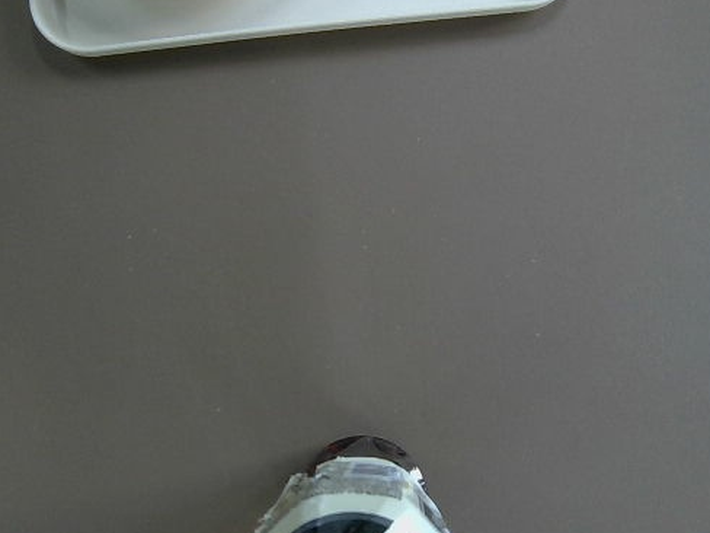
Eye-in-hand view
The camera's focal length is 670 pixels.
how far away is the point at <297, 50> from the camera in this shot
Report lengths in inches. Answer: 15.0 inches
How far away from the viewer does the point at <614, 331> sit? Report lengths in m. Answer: 0.351 metres
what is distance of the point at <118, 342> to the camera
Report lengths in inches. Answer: 14.1 inches
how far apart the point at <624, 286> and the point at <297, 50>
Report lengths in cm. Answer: 21.9 centimetres
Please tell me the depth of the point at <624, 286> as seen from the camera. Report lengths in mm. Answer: 355 millimetres
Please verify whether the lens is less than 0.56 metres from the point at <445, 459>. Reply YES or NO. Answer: YES
